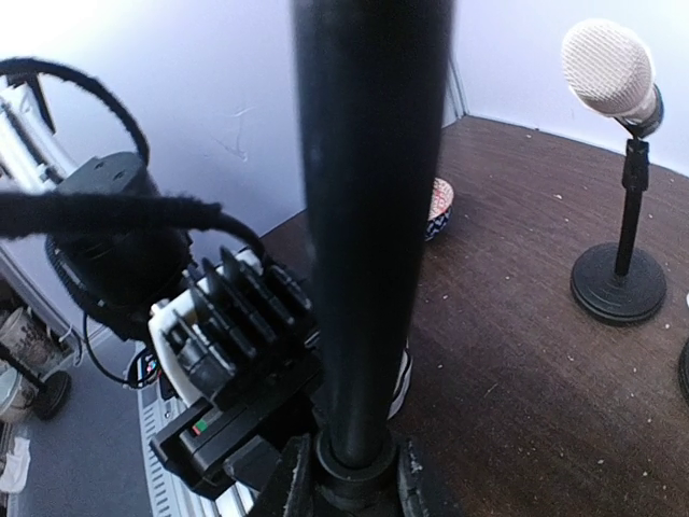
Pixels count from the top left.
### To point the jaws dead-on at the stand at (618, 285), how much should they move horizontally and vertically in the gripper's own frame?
right by 0.270 metres, down by 0.061 metres

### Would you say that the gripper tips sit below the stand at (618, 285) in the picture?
yes

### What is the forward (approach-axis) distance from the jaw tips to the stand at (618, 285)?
0.201 metres

